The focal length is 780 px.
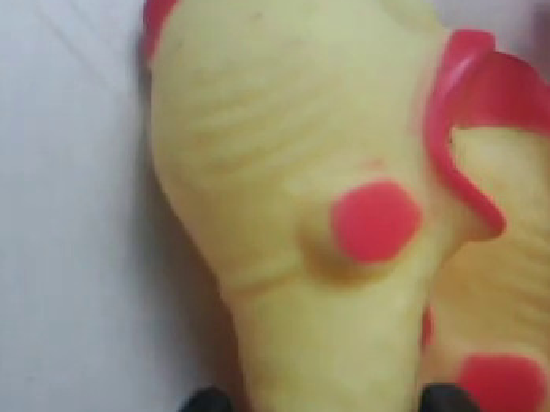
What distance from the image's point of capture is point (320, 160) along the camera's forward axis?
10.3cm

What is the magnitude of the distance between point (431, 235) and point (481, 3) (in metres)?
0.100

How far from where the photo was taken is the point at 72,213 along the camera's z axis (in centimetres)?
13.1

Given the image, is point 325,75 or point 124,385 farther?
point 124,385

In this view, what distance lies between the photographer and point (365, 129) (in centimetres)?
10.5

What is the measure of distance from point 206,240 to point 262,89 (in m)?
0.023

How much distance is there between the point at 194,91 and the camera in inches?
4.38

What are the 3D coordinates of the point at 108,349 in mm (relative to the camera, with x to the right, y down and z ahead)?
(-27, 23, 127)

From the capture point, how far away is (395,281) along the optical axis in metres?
0.103

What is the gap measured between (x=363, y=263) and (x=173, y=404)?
0.047 metres

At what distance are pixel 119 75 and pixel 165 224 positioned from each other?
2.8 centimetres

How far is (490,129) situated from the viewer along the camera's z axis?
138 mm

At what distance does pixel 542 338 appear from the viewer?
0.434 ft

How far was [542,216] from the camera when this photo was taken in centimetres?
13.6

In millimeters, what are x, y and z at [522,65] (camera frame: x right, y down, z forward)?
(46, -26, 143)

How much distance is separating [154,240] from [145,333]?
0.053 feet

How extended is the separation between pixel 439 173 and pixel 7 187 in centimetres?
6.8

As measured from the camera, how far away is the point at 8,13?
0.136 metres

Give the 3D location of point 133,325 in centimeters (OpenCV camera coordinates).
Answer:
(-2.3, 2.0, 13.0)

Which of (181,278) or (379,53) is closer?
(379,53)

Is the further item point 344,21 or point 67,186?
point 67,186
